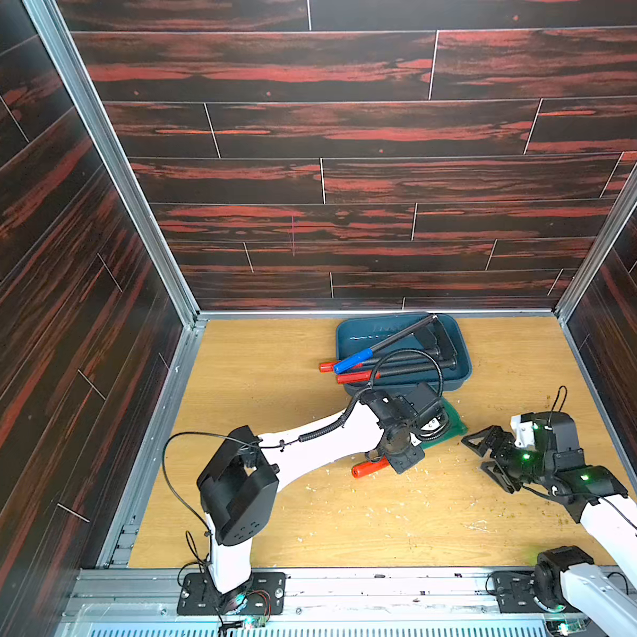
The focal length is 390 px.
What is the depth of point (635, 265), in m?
0.94
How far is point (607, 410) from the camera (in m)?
1.06
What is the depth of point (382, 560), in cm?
79.6
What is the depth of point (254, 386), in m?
1.07
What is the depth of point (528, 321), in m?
1.22
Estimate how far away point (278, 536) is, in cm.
82.9
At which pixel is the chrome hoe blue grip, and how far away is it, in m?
(355, 360), 0.978 m
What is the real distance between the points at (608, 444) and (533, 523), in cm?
30.0
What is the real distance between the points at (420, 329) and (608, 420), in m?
0.56
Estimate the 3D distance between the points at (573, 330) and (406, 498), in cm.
80.2
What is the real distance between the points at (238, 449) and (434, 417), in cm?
34.2
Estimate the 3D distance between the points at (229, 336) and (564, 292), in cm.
105.1
